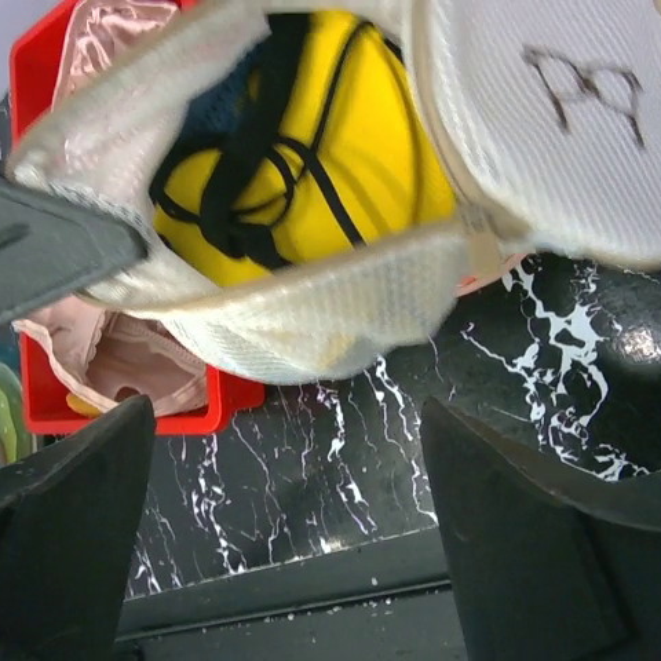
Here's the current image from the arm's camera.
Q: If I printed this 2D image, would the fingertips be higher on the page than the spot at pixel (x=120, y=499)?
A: Yes.
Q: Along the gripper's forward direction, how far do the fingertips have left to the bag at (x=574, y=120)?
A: About 8.6 centimeters.
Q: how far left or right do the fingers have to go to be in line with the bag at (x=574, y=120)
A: Roughly 9.6 centimeters to the right.
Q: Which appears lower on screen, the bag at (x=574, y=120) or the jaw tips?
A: The jaw tips are lower in the picture.
